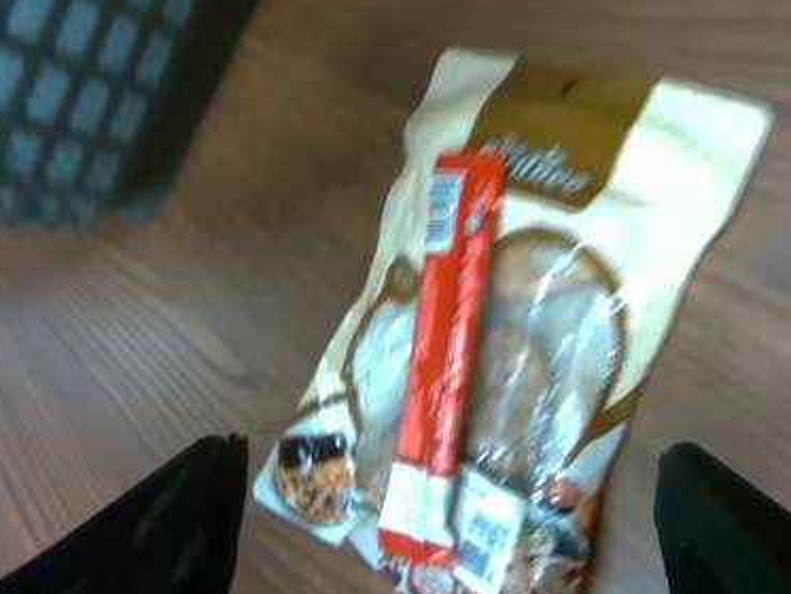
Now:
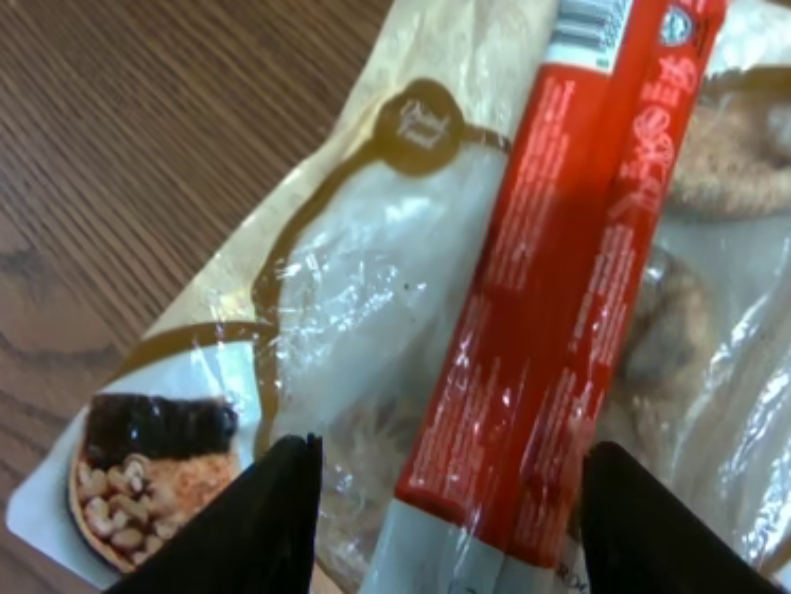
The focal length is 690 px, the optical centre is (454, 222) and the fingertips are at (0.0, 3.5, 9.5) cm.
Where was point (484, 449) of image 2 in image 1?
[421, 432]
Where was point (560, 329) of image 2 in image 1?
[440, 375]
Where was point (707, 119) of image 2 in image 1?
[503, 260]
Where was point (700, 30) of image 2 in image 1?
[487, 220]
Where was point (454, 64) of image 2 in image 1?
[409, 245]
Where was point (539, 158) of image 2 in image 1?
[426, 297]
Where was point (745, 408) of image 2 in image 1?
[536, 396]
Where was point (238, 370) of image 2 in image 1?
[342, 416]
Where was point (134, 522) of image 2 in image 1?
[306, 493]
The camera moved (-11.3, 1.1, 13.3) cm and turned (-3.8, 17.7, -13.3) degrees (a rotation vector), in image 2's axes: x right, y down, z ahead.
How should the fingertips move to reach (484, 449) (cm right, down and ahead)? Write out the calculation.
Match in image 1: (421, 432)
Lens distortion: small
Without the rotation = (421, 432) rotated by (3.8, -17.7, 13.3) degrees = (155, 357)
Disparity in x = 155 - 484 = -329 px
Pixels from centre = 155 - 454 = -299 px
Depth = (focal length × move right - pixels from centre × move ahead) / disparity = (690 × (-11.3) - (-299) × 13.3) / (-329) = (-7797 - (-3976.7)) / (-329) = -3820.3 / (-329) = 11.6 cm
Right of the camera = (x - centre x) × depth / focal length = (484 - 454) × 11.6 / 690 = 0.5 cm
Down from the camera = (y - centre y) × depth / focal length = (449 - 222) × 11.6 / 690 = 3.8 cm
From the fingertips = (right, down, depth) - fingertips = (0.5, 3.8, 11.6) - (0.0, 3.5, 9.5) = (0.5, 0.3, 2.1) cm
Between the fingers? no
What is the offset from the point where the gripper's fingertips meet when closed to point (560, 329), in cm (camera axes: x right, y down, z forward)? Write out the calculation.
Match in image 1: (440, 375)
Lens distortion: small
Without the rotation = (440, 375) rotated by (3.8, -17.7, 13.3) degrees = (189, 302)
Disparity in x = 189 - 560 = -371 px
Pixels from centre = 189 - 454 = -265 px
Depth = (focal length × move right - pixels from centre × move ahead) / disparity = (690 × (-11.3) - (-265) × 13.3) / (-371) = (-7797 - (-3524.5)) / (-371) = -4272.5 / (-371) = 11.5 cm
Right of the camera = (x - centre x) × depth / focal length = (560 - 454) × 11.5 / 690 = 1.8 cm
Down from the camera = (y - centre y) × depth / focal length = (329 - 222) × 11.5 / 690 = 1.8 cm
From the fingertips = (right, down, depth) - fingertips = (1.8, 1.8, 11.5) - (0.0, 3.5, 9.5) = (1.8, -1.7, 2.0) cm
Between the fingers? no
